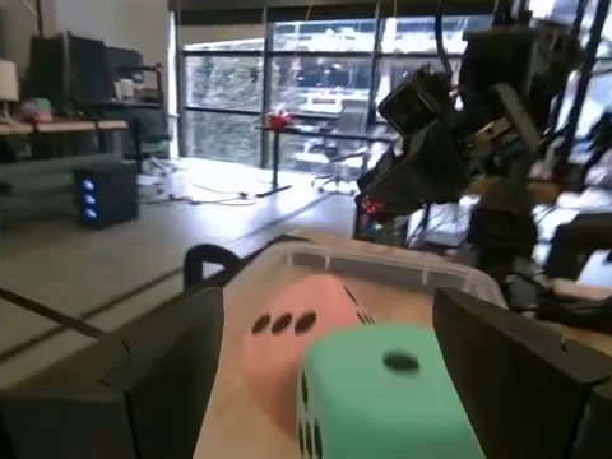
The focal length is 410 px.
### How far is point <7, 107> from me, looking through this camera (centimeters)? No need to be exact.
Somewhere near 286 cm.

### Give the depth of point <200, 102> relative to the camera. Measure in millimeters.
Roughly 5043 mm from the viewpoint.

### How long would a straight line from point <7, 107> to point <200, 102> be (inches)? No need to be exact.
Best guess: 96 in.

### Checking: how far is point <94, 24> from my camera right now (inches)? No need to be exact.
The camera is 171 in from point <94, 24>.

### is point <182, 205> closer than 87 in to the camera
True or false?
false

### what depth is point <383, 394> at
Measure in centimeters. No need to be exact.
About 17 cm.

